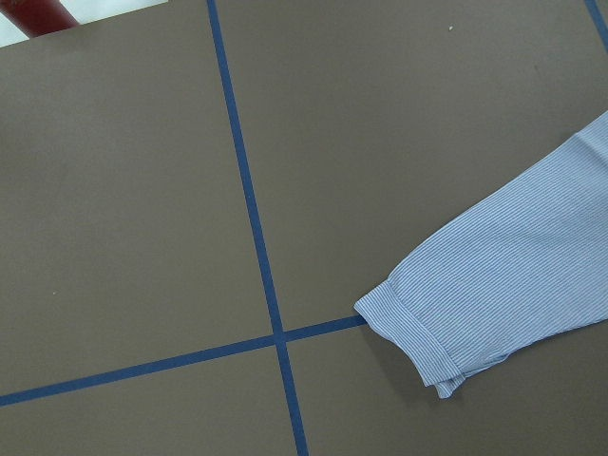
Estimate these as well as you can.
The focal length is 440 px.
> What is the Euclidean distance between point (314, 370) and point (47, 430) in meters? Just the number.
0.266
> Please tell me the depth of point (314, 370) as seen from the camera. (in meters) Just the number.
0.416
> Could you estimate how far point (277, 69) is from the camera in meters? Just the number.
0.482
> At what distance from the camera does point (586, 260) appear in meters? Just the number.
0.415
> How far away does point (8, 162) sit from the point where this was shot in meters? Just the number.
0.485
